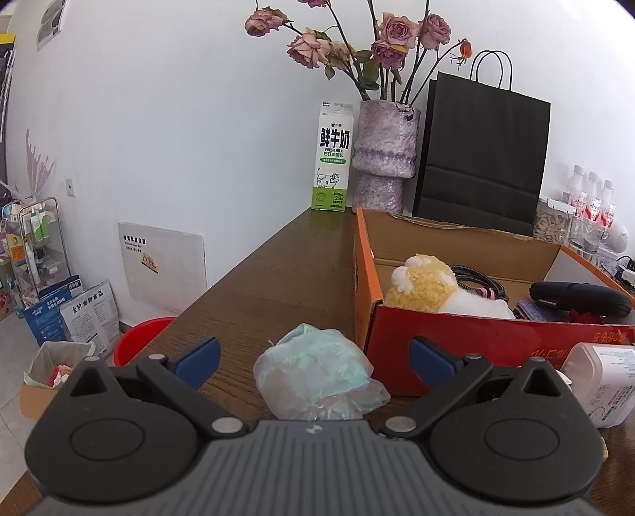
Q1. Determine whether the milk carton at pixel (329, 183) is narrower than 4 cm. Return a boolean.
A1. False

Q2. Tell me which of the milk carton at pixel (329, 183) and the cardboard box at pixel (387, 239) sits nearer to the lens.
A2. cardboard box

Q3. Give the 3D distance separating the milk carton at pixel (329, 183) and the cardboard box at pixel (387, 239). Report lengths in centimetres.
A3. 28.0

